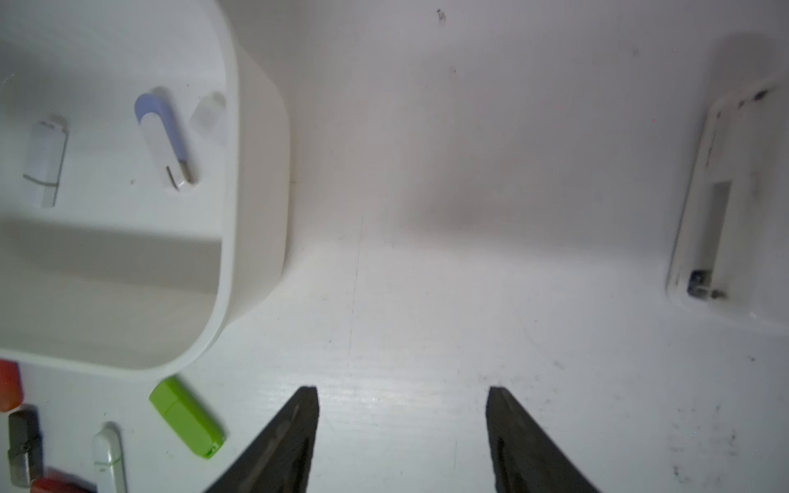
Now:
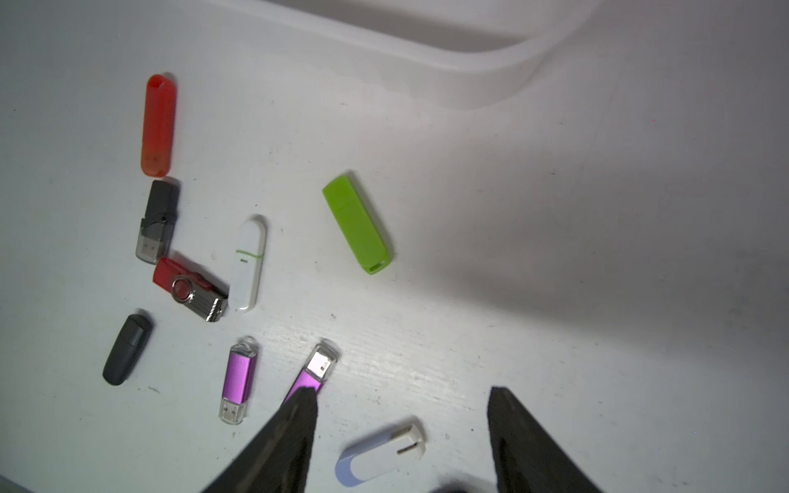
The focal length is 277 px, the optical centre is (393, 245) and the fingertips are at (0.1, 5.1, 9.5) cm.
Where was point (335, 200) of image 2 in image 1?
[160, 404]
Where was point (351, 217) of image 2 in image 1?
[177, 417]
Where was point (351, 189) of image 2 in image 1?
[171, 392]
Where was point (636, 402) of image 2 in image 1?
out of view
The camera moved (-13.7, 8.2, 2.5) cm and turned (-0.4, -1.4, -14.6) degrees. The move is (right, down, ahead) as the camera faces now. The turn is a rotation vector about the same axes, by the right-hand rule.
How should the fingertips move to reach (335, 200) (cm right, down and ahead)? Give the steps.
Match in image 1: (160, 404)
Lens distortion: small
Corrected for the turn = (160, 404) rotated by (0.4, 1.4, 14.6) degrees = (141, 337)
Disparity in x = 141 − 335 = -194 px
Pixels from centre = 141 − 393 = -252 px
Depth = (focal length × move right − pixels from centre × move ahead) ÷ disparity = (277 × (-13.7) − (-252) × 2.5) ÷ (-194) = (-3794.9 − (-630)) ÷ (-194) = -3164.9 ÷ (-194) = 16.3 cm
Right of the camera = (x − centre x) × depth ÷ focal length = (335 − 393) × 16.3 ÷ 277 = -3.4 cm
Down from the camera = (y − centre y) × depth ÷ focal length = (200 − 245) × 16.3 ÷ 277 = -2.6 cm
Offset = (right, down, depth) − fingertips = (-3.4, -2.6, 16.3) − (0.1, 5.1, 9.5) = (-3.5, -7.7, 6.8) cm
Is that point where the fingertips would close? no
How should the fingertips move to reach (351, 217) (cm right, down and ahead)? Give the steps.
Match in image 1: (177, 417)
Lens distortion: small
Corrected for the turn = (177, 417) rotated by (0.4, 1.4, 14.6) degrees = (153, 353)
Disparity in x = 153 − 351 = -198 px
Pixels from centre = 153 − 393 = -240 px
Depth = (focal length × move right − pixels from centre × move ahead) ÷ disparity = (277 × (-13.7) − (-240) × 2.5) ÷ (-198) = (-3794.9 − (-600)) ÷ (-198) = -3194.9 ÷ (-198) = 16.1 cm
Right of the camera = (x − centre x) × depth ÷ focal length = (351 − 393) × 16.1 ÷ 277 = -2.4 cm
Down from the camera = (y − centre y) × depth ÷ focal length = (217 − 245) × 16.1 ÷ 277 = -1.6 cm
Offset = (right, down, depth) − fingertips = (-2.4, -1.6, 16.1) − (0.1, 5.1, 9.5) = (-2.5, -6.7, 6.6) cm
Is that point where the fingertips would close? no
